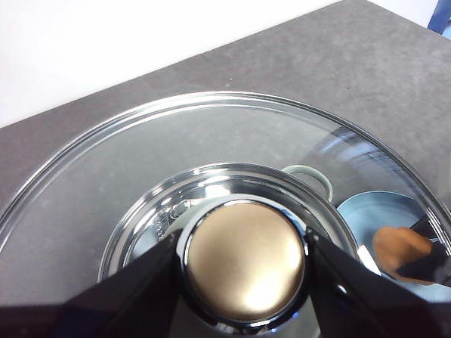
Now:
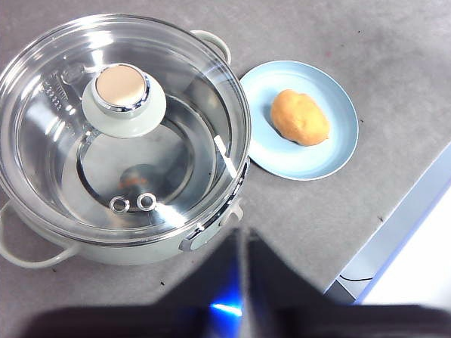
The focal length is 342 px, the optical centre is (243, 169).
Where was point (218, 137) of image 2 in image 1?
hidden
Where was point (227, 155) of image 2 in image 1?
hidden
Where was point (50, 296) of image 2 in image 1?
out of view
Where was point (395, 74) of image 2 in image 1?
out of view
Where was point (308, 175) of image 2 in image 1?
hidden
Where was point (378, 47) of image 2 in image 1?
out of view
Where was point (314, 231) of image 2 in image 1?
out of view
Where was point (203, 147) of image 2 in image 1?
hidden
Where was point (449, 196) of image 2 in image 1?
out of view
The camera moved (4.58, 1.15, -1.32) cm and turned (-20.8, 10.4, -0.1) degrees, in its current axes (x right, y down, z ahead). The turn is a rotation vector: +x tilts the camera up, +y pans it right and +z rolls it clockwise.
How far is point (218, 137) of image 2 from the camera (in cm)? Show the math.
In image 1: hidden, so can't triangulate
Depth by eye ~ 42.3 cm
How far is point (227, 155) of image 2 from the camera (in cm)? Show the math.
In image 1: hidden, so can't triangulate
Depth by eye ~ 36.7 cm
